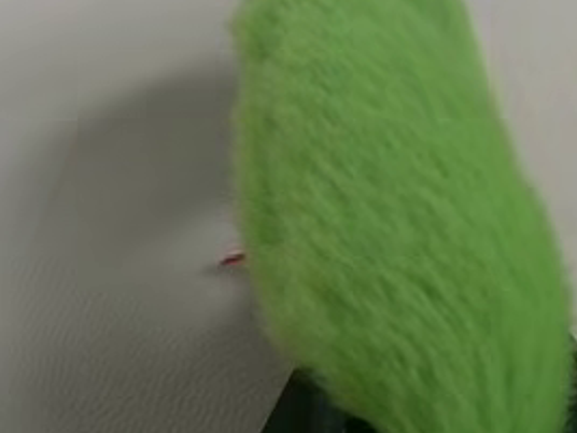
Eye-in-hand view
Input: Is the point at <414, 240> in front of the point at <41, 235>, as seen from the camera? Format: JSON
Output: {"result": true}
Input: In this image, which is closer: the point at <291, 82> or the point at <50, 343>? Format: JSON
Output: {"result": "point at <291, 82>"}
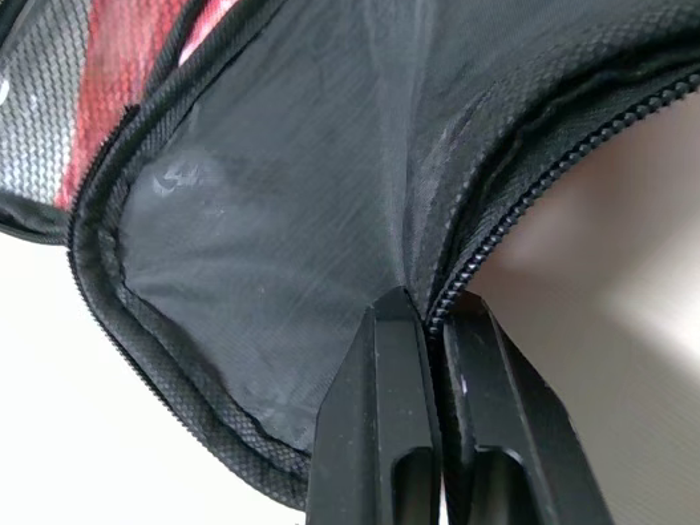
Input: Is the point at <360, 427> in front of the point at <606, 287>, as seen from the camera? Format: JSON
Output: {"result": true}
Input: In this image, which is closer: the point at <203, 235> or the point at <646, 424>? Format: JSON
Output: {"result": "point at <646, 424>"}
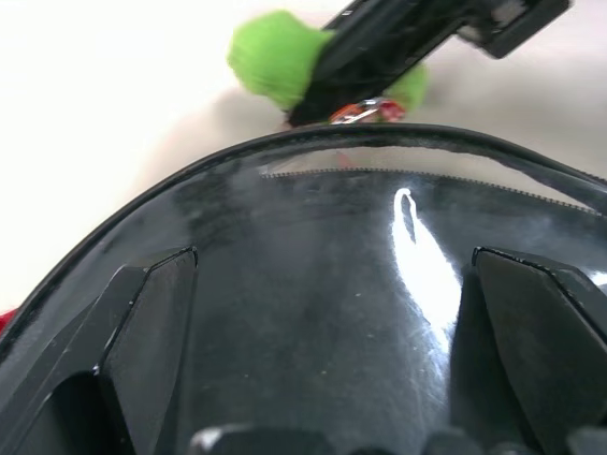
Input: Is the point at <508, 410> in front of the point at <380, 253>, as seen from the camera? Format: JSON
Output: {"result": true}
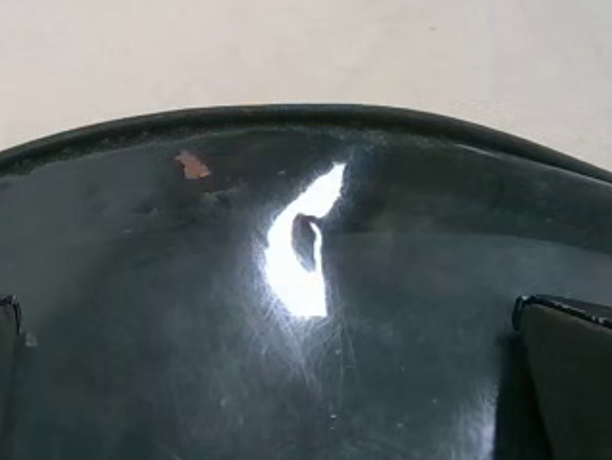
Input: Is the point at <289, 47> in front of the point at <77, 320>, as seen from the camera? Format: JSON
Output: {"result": false}
